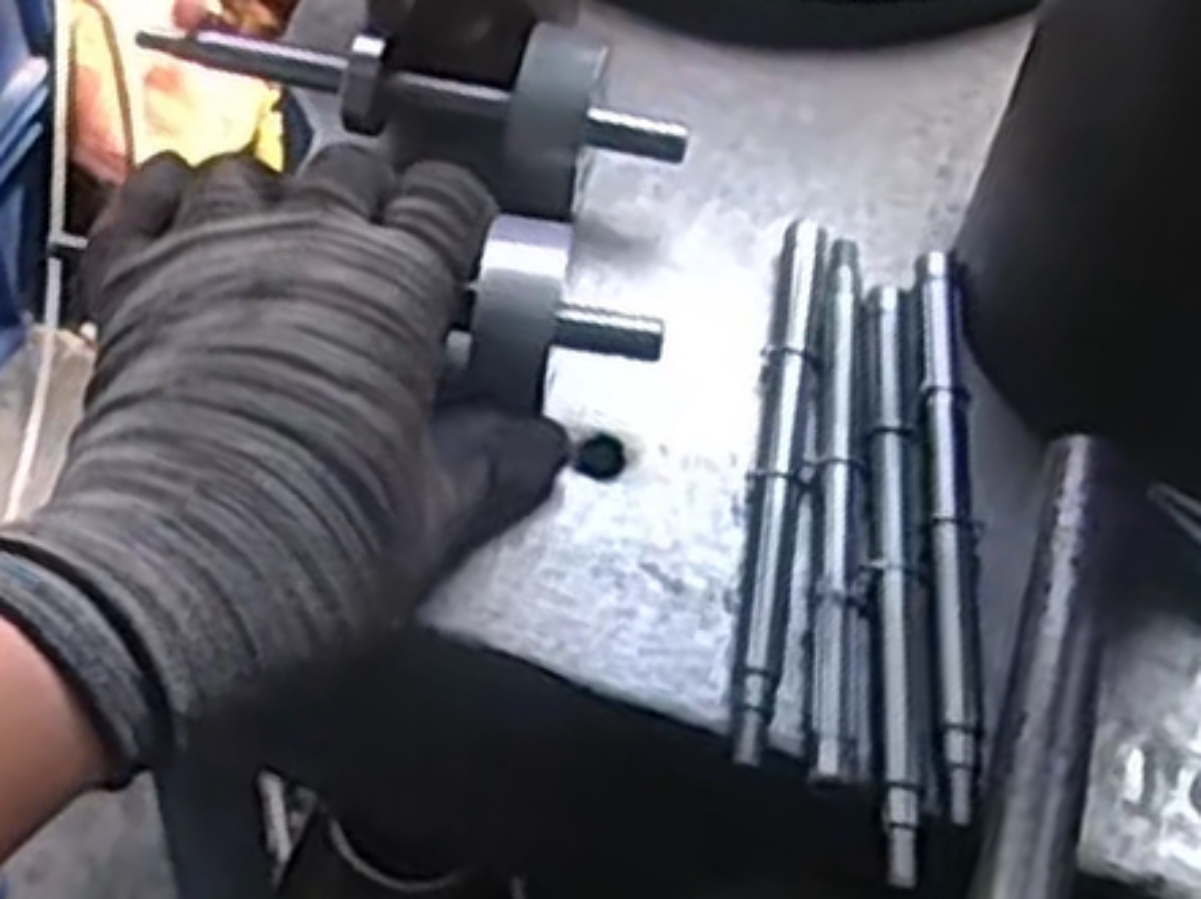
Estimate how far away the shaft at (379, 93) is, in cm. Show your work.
Opposite edges: (139, 38), (688, 137)
Physical size ≈ 16.0 cm
Size in the image = √((688 − 139)² + (137 − 38)²) = 558 px
Focal length ≈ 1880 px
Depth = focal length × physical size ÷ size in the image = 1880 × 16.0 ÷ 558 = 53.9 cm
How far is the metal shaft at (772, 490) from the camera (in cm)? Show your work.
Opposite edges: (806, 219), (744, 765)
Physical size ≈ 14.2 cm
Size in the image = √((806 − 744)² + (765 − 219)²) = 550 px
Depth = focal length × physical size ÷ size in the image = 1880 × 14.2 ÷ 550 = 48.5 cm
